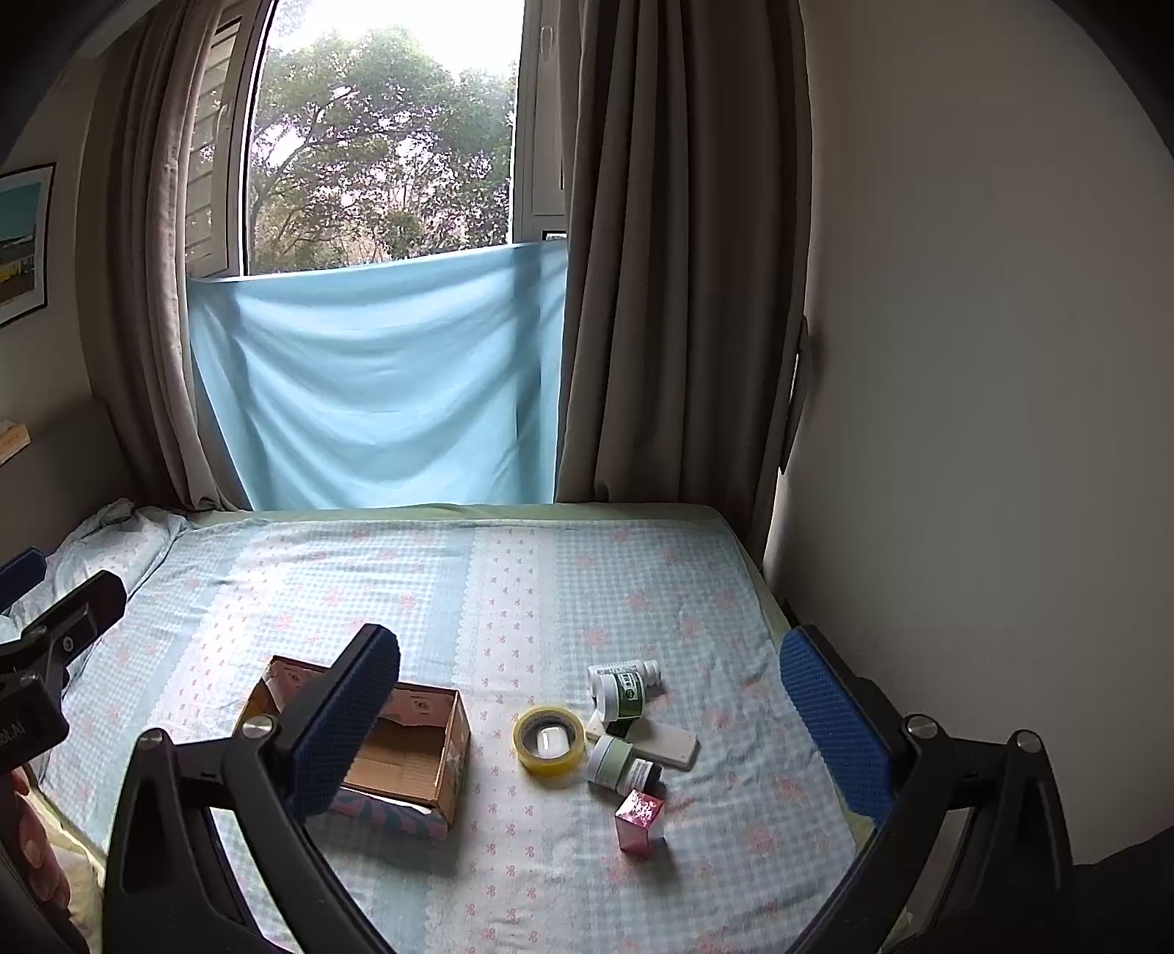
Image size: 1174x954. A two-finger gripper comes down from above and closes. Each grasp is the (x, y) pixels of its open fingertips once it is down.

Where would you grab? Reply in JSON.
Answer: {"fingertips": [[607, 814], [665, 825]]}

